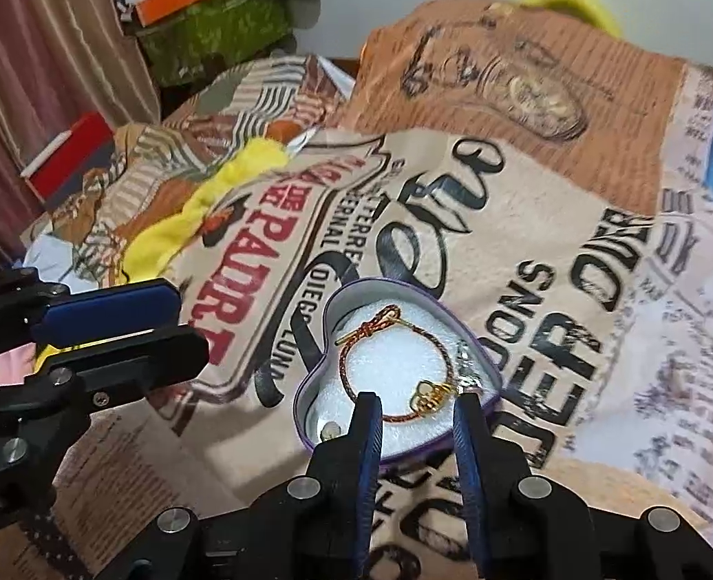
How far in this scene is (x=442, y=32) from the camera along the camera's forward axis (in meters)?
0.439

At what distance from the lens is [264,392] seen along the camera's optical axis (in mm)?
237

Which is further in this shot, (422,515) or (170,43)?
(170,43)

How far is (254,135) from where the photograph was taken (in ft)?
2.724

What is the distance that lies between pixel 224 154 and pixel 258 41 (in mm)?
842

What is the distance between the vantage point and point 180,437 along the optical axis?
0.706 ft

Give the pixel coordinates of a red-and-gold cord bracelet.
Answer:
(370, 326)

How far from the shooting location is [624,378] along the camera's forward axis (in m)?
0.204

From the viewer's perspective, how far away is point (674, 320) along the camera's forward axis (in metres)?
0.221

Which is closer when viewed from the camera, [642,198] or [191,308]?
[191,308]

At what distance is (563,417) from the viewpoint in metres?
0.203

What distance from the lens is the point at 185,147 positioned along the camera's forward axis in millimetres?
846

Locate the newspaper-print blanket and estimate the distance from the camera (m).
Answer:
[597, 275], 0.227 m

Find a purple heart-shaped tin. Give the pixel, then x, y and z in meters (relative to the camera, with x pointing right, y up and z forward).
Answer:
[390, 375], at (0.017, -0.043, 0.213)

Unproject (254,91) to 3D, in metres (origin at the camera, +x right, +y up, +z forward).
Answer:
(-0.251, 0.462, 0.908)

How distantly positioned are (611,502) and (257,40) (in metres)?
1.675

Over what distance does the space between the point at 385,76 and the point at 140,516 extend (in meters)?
0.472

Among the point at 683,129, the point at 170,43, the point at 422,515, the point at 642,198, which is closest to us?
the point at 422,515

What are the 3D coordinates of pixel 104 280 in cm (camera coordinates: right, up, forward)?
(-42.5, 1.8, 62.6)

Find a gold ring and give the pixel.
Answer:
(429,397)

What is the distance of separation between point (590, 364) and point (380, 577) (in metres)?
0.158
